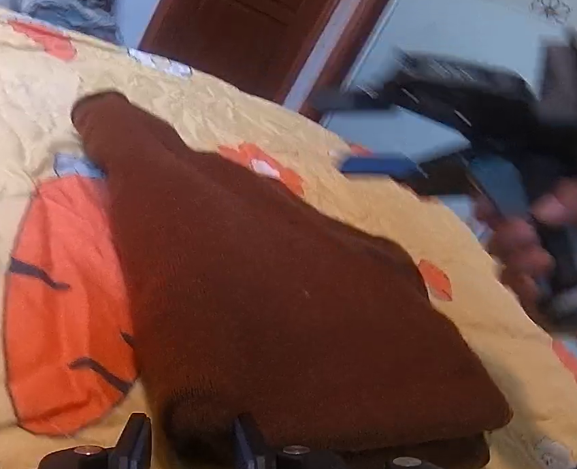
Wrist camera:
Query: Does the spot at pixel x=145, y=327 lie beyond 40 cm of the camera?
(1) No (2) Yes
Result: 1
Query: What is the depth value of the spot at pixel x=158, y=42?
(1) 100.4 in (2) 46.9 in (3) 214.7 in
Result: 1
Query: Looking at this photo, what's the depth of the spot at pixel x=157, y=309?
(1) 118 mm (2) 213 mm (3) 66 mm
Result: 2
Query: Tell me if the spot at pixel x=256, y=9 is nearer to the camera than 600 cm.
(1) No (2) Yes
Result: 2
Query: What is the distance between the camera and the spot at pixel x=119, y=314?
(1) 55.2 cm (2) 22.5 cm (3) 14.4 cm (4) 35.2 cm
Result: 2
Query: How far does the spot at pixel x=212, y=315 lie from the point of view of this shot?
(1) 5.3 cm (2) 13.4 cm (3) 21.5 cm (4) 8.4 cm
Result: 3
